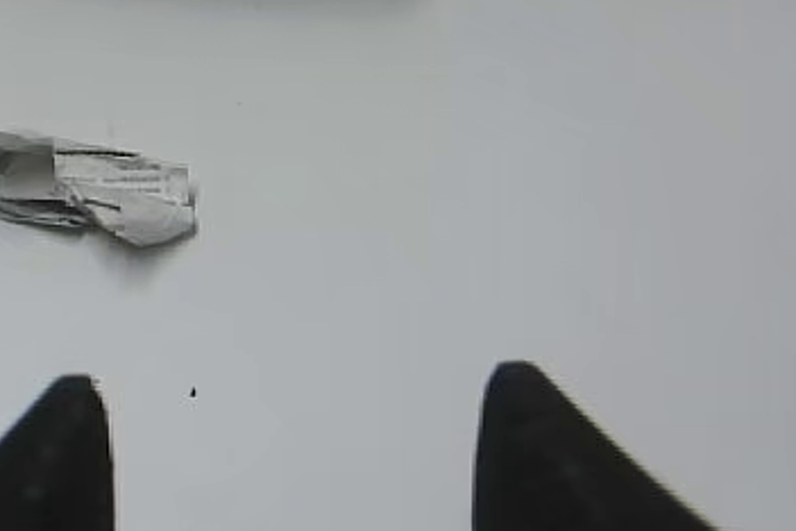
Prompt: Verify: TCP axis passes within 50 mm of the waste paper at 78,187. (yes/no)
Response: no

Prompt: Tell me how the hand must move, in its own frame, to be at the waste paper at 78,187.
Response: 76 mm to the left, 82 mm down, 277 mm forward

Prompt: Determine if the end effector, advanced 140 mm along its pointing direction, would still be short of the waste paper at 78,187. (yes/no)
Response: yes

